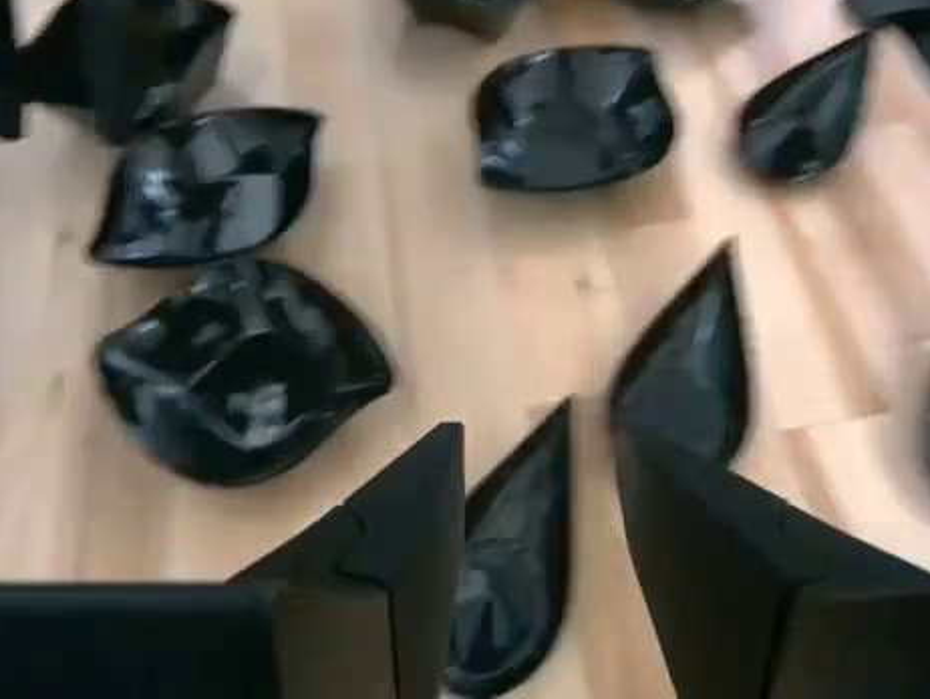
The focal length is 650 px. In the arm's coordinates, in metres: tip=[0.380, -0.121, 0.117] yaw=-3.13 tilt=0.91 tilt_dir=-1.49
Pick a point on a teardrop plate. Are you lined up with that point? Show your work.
Teardrop plate: pixel (512, 538)
Spot straight below the gripper: (549, 590)
Offset right in the image: about -0.011 m
Offset up in the image: about 0.015 m
Image right, in the arm's axes = (cos(yaw), sin(yaw)) = (cos(-3.13), sin(-3.13)) = (-1.000, -0.012)
Image up, in the arm's axes = (-sin(yaw), cos(yaw)) = (0.012, -1.000)
Move = offset right * image right + offset up * image up = -0.011 * (-1.000, -0.012) + 0.015 * (0.012, -1.000) = (0.011, -0.015) m
New position = tip + move = (0.380, -0.121) + (0.011, -0.015) = (0.391, -0.136) m
Distance to move = sqrt(0.011^2 + (-0.015)^2) = 0.019 m
Lined up (within 0.02 m)? 0.019 < 0.02, so yes
